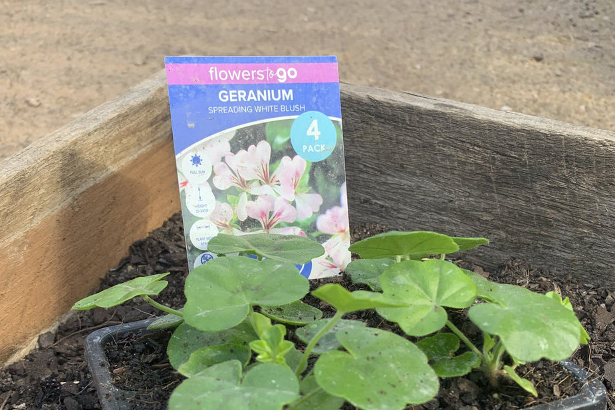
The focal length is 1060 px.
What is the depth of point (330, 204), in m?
0.356
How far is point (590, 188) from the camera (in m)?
0.366
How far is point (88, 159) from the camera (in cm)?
37.6
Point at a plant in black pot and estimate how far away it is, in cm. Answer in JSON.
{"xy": [315, 379], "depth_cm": 26.4}
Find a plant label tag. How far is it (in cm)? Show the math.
Position in the image: (260, 153)
Edges: (213, 58), (323, 275)
Span in the image = sqrt((323 - 213)**2 + (275 - 58)**2) = 243 px
Real span ~ 8.0 cm
Distance = focal length * real span / span in the image = 1060 * 8.0 / 243 = 34.9 cm
